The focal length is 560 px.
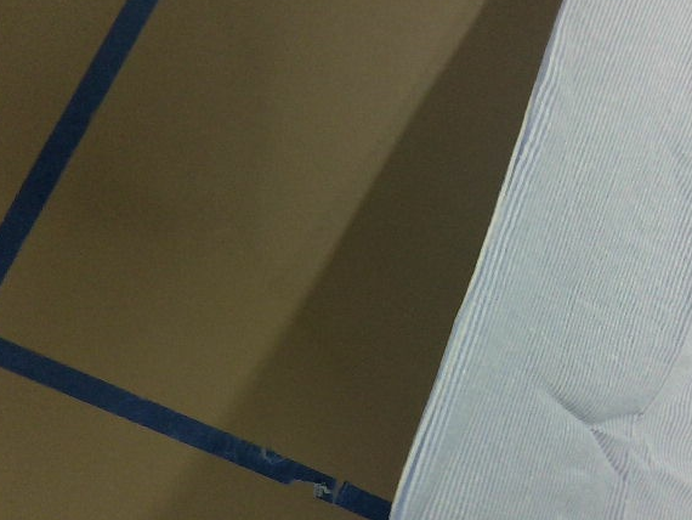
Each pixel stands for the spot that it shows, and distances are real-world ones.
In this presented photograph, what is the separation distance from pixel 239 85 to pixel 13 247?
0.10 metres

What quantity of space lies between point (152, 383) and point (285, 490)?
2.73 inches

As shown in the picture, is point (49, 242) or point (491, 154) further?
point (491, 154)

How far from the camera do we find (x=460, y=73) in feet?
0.81

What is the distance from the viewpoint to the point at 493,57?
0.25m

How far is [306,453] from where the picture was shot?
23.2 cm

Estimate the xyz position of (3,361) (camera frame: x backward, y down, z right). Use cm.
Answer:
(-20.7, 3.7, -12.6)

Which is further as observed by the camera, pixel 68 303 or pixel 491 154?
pixel 491 154

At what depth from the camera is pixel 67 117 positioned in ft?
0.70

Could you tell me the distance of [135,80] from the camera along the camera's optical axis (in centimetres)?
21.9

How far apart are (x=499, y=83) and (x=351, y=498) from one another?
0.19 meters

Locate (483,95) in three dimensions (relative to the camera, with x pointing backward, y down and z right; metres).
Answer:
(-0.250, -0.073, 0.061)

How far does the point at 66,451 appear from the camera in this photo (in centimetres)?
21.2

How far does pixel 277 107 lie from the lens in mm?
231

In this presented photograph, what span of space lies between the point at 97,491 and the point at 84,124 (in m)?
0.14

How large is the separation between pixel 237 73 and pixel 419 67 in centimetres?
7.7

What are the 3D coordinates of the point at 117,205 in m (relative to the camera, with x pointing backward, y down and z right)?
(-0.218, -0.021, -0.088)

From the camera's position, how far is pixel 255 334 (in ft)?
0.75

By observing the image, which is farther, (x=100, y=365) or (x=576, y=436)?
(x=576, y=436)

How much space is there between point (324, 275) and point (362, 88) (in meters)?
0.08

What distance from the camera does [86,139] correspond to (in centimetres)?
21.6
